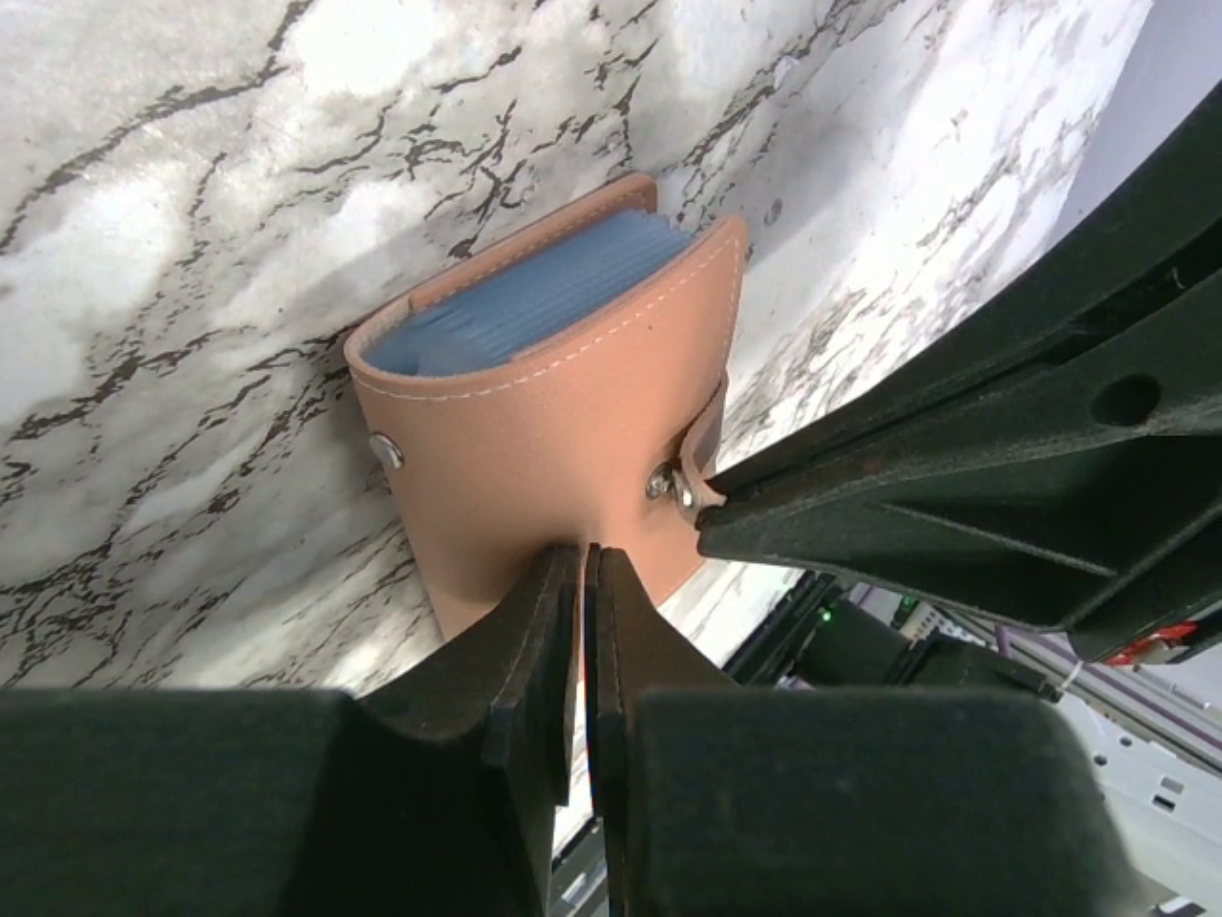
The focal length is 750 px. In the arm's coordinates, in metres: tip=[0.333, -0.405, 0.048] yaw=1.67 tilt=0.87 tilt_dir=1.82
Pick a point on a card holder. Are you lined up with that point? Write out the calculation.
Card holder: pixel (545, 419)
Spot straight below the gripper: (486, 495)
Error right in the image ≈ -0.007 m, ignoring height (the point only appears right of the landing spot because of the viewpoint)
Error up in the image ≈ 0.041 m
Image right, in the arm's axes = (cos(yaw), sin(yaw)) = (cos(1.67), sin(1.67)) = (-0.099, 0.995)
Image up, in the arm's axes = (-sin(yaw), cos(yaw)) = (-0.995, -0.099)
Move = error right * image right + error up * image up = -0.007 * (-0.099, 0.995) + 0.041 * (-0.995, -0.099) = (-0.040, -0.011) m
New position = tip + move = (0.333, -0.405) + (-0.040, -0.011) = (0.293, -0.416) m
Distance to move = sqrt((-0.040)^2 + (-0.011)^2) = 0.041 m
Lined up (within 0.02 m)? 0.041 >= 0.02, so no
